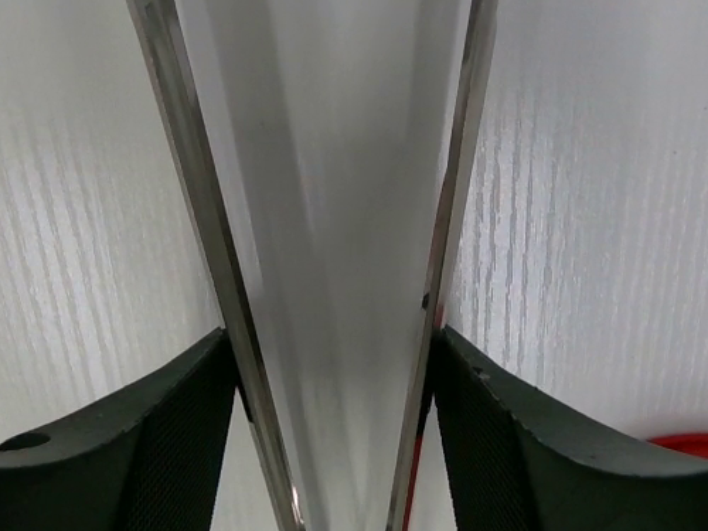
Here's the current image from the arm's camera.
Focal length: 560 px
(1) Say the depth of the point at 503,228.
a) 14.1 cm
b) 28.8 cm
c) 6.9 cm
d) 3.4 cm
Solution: a
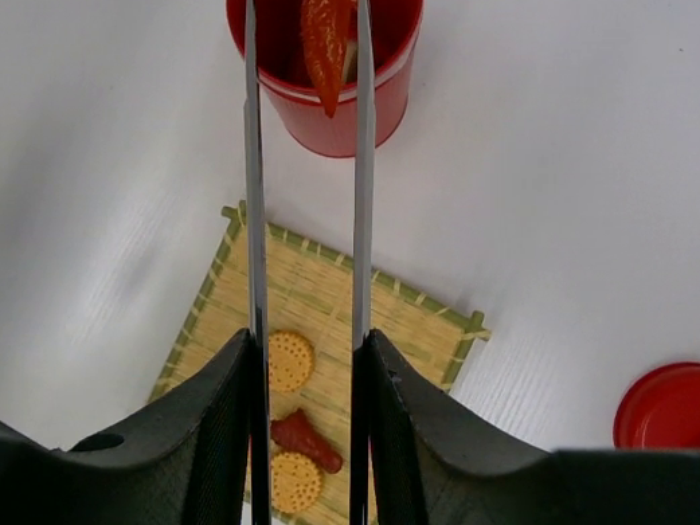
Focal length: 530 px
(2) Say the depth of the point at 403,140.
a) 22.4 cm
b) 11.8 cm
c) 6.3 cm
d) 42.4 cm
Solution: d
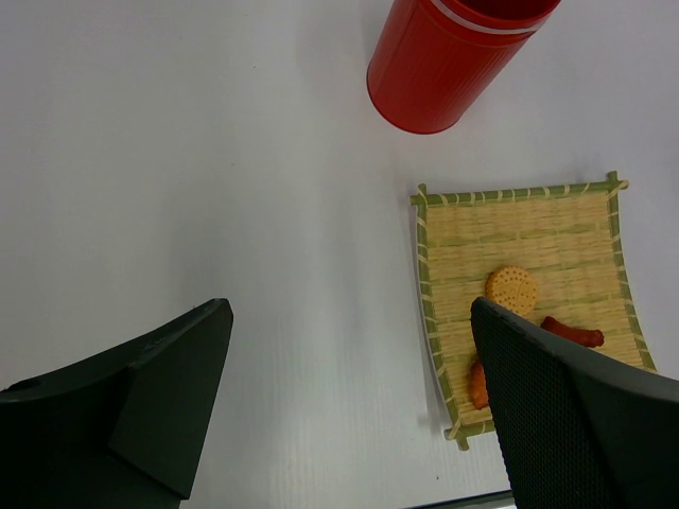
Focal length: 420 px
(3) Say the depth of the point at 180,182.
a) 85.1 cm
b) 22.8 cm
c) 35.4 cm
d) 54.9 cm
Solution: c
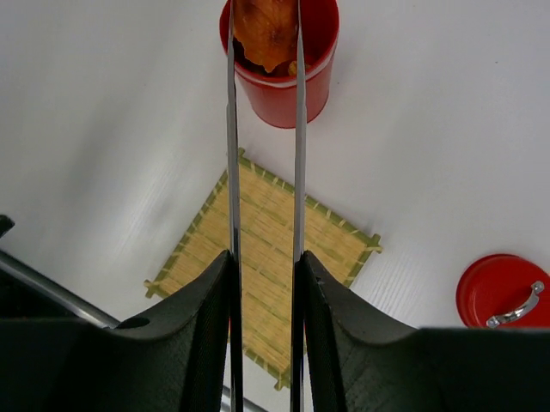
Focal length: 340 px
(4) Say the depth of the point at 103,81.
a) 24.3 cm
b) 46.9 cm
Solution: b
